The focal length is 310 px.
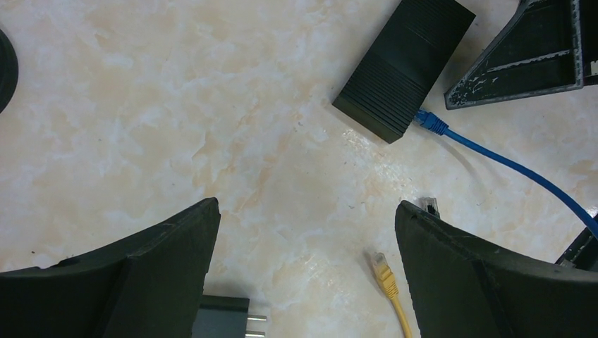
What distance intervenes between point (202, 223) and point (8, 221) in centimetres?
23.1

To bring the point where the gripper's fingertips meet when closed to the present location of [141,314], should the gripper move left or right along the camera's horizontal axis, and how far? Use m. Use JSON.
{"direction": "left", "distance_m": 0.044}

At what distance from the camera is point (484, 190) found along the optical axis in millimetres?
292

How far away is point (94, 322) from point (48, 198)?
0.818 feet

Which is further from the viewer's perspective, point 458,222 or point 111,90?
point 458,222

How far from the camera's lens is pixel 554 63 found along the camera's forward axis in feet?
0.657

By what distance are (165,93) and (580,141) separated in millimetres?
409

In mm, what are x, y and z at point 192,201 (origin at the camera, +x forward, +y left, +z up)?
(261, 96, -28)

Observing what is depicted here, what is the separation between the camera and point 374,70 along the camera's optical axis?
10.30 inches

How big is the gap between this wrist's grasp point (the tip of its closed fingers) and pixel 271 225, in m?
0.124

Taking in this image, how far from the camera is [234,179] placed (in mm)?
267

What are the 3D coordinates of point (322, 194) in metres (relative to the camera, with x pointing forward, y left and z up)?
(0.274, -0.017, -0.023)

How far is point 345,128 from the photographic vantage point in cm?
28.2

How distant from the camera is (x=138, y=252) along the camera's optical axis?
0.083m

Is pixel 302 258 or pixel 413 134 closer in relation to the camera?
pixel 302 258

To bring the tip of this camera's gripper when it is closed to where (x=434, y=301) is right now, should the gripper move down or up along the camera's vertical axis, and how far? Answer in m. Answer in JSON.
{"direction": "down", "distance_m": 0.025}

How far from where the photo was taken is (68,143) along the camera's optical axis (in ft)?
0.835

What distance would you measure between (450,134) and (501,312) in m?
0.234

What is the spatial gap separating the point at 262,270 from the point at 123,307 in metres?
0.197

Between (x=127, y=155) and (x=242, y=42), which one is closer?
(x=127, y=155)

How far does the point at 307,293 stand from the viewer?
0.264 m

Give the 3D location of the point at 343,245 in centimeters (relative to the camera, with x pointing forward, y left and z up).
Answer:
(27.2, -3.5, -6.8)

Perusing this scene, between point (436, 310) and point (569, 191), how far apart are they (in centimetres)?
29.9

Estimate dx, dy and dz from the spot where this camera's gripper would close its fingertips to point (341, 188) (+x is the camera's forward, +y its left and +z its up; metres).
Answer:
(0.127, -0.034, 0.002)

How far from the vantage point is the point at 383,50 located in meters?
0.265
